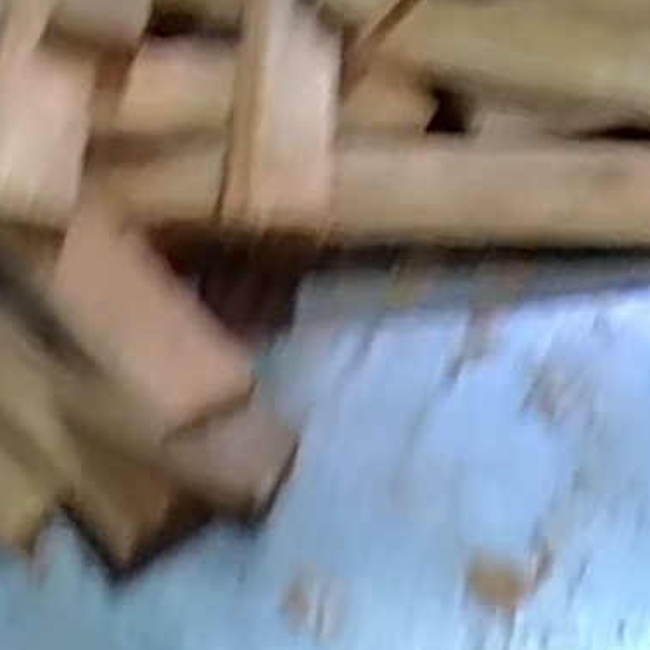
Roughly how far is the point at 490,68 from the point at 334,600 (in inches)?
13.07

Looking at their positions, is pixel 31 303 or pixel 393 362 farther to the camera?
pixel 393 362

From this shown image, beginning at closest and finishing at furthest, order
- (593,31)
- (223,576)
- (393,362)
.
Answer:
1. (223,576)
2. (393,362)
3. (593,31)

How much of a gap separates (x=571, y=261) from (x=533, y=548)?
0.177m

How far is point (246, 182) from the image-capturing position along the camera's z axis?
0.683m

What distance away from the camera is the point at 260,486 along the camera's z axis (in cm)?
64.5

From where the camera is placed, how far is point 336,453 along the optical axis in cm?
67.7

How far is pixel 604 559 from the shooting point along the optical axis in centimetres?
66.0

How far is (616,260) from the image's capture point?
762 millimetres

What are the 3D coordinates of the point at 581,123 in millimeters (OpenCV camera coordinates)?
(148, -117, 784)

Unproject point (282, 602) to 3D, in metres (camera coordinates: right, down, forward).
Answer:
(-0.020, 0.124, 0.622)

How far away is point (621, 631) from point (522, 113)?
0.991 feet

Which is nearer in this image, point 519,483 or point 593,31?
point 519,483

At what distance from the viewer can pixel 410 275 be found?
740mm

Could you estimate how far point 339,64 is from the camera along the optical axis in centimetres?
75.1

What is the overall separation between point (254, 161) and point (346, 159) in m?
0.077

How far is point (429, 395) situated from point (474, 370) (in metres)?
0.028

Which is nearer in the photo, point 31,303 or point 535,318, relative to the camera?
point 31,303

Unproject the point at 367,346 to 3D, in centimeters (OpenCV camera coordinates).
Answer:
(2.2, 1.1, 71.0)

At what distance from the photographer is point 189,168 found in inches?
28.13

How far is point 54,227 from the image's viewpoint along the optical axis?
0.615m

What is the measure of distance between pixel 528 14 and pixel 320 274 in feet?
0.706

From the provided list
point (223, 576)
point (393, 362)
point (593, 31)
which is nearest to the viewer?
point (223, 576)
